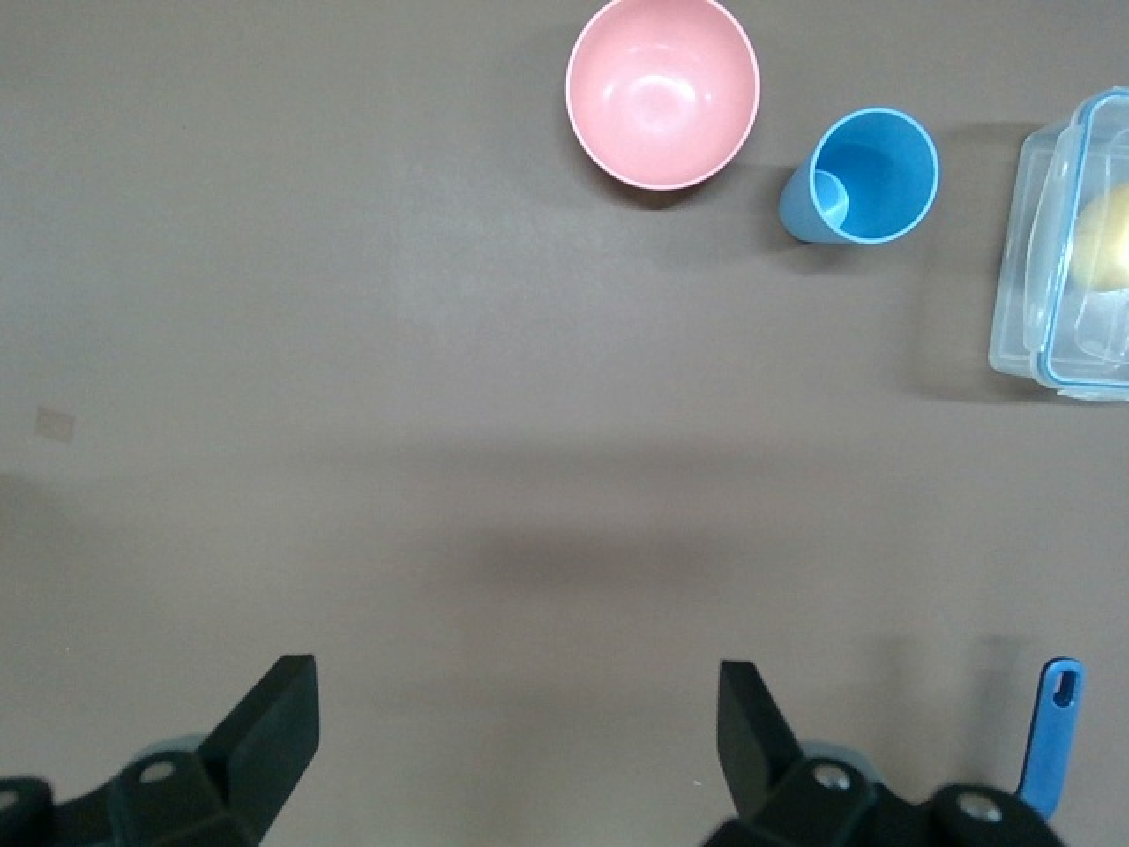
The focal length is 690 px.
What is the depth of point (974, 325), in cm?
54.6
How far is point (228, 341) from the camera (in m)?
0.541
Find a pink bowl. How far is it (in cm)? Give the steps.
Position in the image: (664, 78)
Opposite edges: (567, 94), (757, 94)
Size in the image = 757 - 567 = 190 px
Real size ≈ 13.3 cm
Distance from the camera = focal length · real size / size in the image = 690 · 13.3 / 190 = 48.3 cm
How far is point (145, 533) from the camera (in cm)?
56.2
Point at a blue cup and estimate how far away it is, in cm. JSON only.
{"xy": [865, 186], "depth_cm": 50.2}
